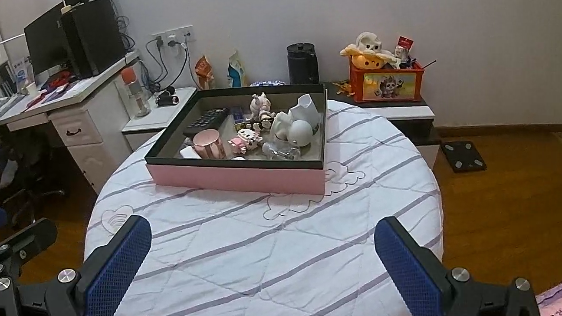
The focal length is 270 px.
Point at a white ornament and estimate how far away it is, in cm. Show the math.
Pixel: (298, 123)
Opposite edges: (295, 146), (304, 120)
Size in the image = sqrt((304 - 295)^2 + (146 - 120)^2) = 28 px
Physical size ≈ 4.5 cm
Distance from the camera = focal length * physical size / size in the image = 270 * 4.5 / 28 = 43.4 cm
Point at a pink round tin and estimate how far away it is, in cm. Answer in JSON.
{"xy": [209, 143], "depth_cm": 41.5}
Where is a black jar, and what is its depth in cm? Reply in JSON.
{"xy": [303, 62], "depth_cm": 116.2}
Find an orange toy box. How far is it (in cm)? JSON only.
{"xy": [388, 82], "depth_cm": 106.4}
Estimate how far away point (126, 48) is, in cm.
136.0
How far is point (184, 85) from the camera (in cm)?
147.1
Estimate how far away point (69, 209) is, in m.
1.449
